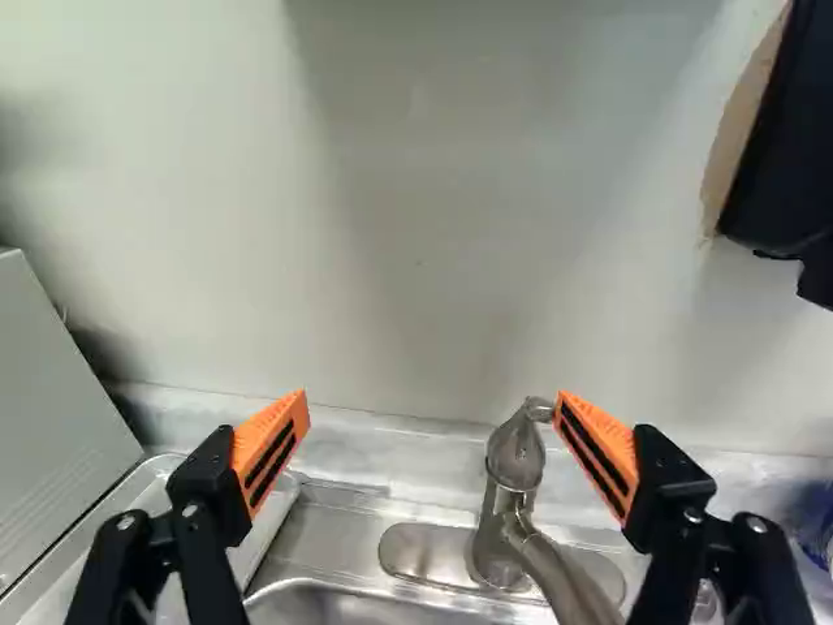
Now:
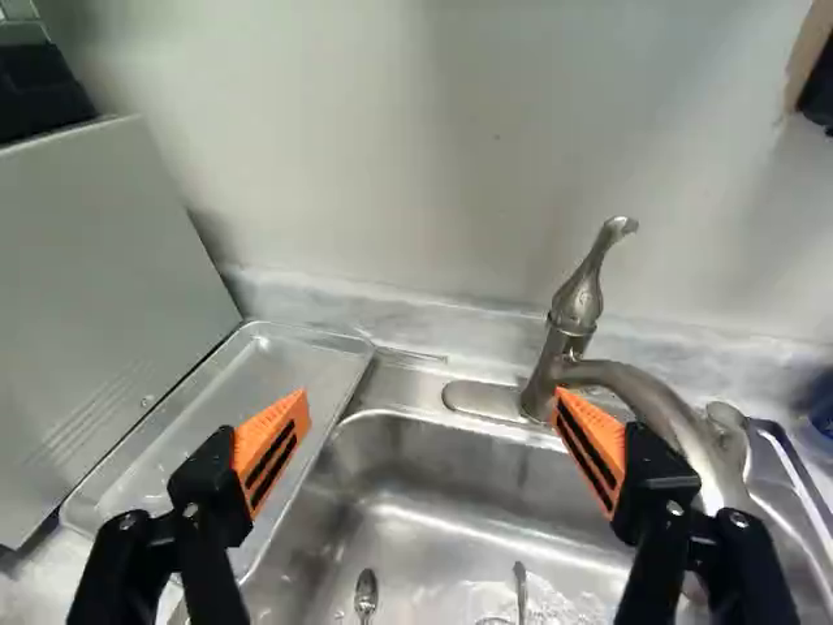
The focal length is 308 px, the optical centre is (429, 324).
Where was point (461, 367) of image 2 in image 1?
[405, 502]
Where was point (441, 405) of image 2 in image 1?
[377, 565]
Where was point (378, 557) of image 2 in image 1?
out of view
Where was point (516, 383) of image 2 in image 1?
[468, 523]
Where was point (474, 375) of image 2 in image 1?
[420, 513]
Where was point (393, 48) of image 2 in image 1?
[297, 182]
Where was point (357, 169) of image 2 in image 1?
[272, 292]
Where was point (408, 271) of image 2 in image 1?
[338, 391]
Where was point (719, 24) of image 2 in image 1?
[623, 157]
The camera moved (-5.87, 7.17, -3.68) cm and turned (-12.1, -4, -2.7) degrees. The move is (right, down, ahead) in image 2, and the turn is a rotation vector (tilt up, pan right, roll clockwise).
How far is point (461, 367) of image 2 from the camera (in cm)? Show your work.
In image 1: (405, 502)
Lens distortion: small
Without the rotation = (405, 502) rotated by (12.1, 4, 2.7) degrees = (422, 422)
Shift in y = 422 - 367 = 55 px
Pixels from centre = 422 - 324 = 98 px
Depth = (focal length * move down - pixels from centre * move ahead) / shift = (308 * 7.17 - 98 * (-3.68)) / 55 = (2208.36 - (-360.64)) / 55 = 2569 / 55 = 46.7 cm
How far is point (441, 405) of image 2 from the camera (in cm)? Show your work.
In image 1: (377, 565)
Lens distortion: small
Without the rotation = (377, 565) rotated by (12.1, 4, 2.7) degrees = (396, 470)
Shift in y = 470 - 405 = 65 px
Pixels from centre = 470 - 324 = 146 px
Depth = (focal length * move down - pixels from centre * move ahead) / shift = (308 * 7.17 - 146 * (-3.68)) / 65 = (2208.36 - (-537.28)) / 65 = 2745.64 / 65 = 42.2 cm
